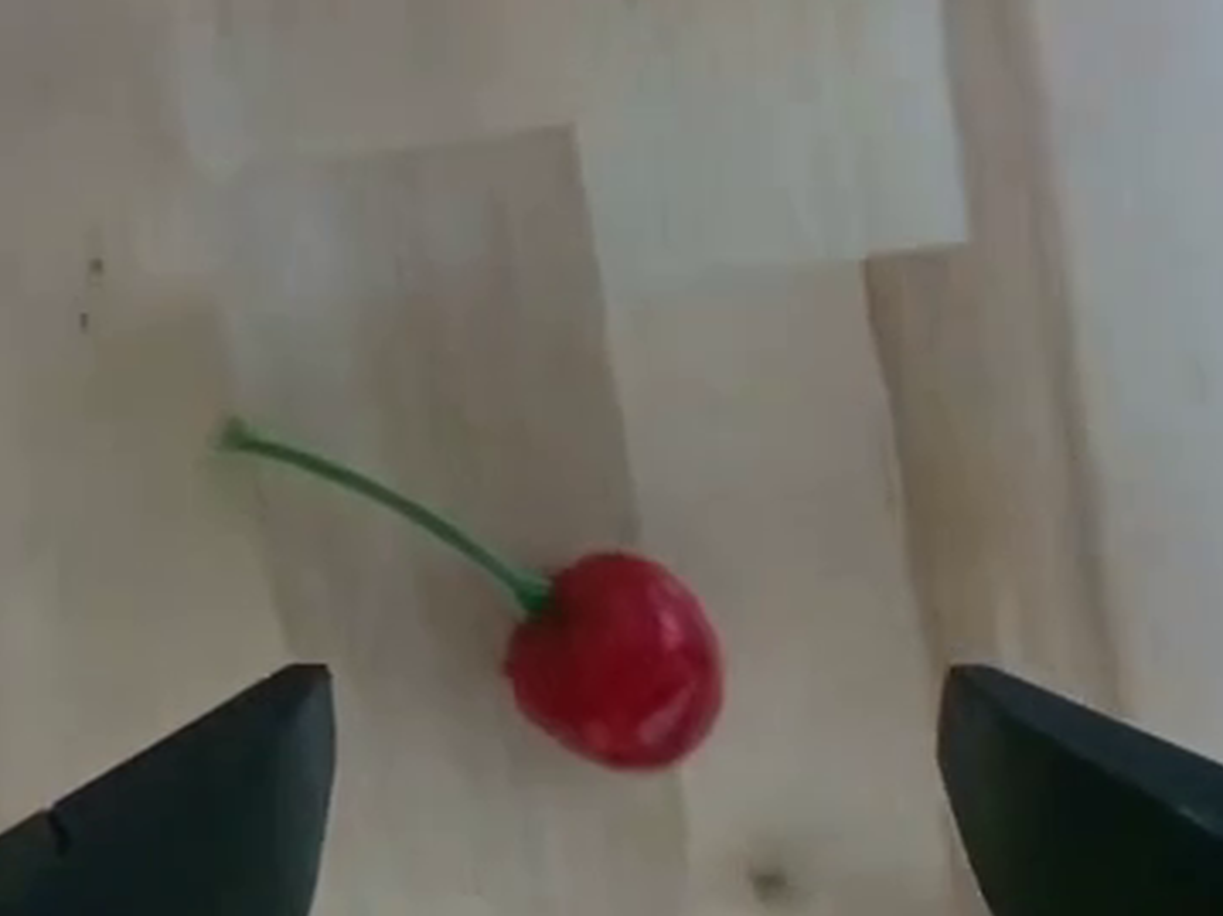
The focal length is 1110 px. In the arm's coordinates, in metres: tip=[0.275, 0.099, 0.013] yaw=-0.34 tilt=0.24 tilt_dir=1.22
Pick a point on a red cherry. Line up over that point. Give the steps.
Red cherry: pixel (611, 655)
Spot straight below the gripper: (661, 681)
Error right in the image ≈ -0.005 m
Error up in the image ≈ 0.003 m
Image right, in the arm's axes = (cos(yaw), sin(yaw)) = (cos(-0.34), sin(-0.34)) = (0.943, -0.333)
Image up, in the arm's axes = (-sin(yaw), cos(yaw)) = (0.333, 0.943)
Move = error right × image right + error up × image up = -0.005 × (0.943, -0.333) + 0.003 × (0.333, 0.943) = (-0.004, 0.004) m
Goal = tip + move = (0.275, 0.099) + (-0.004, 0.004) = (0.271, 0.103) m
Length of the move = √((-0.004)² + 0.004²) = 0.006 m
Lined up before moving (within 0.02 m)? 0.006 < 0.02, so yes
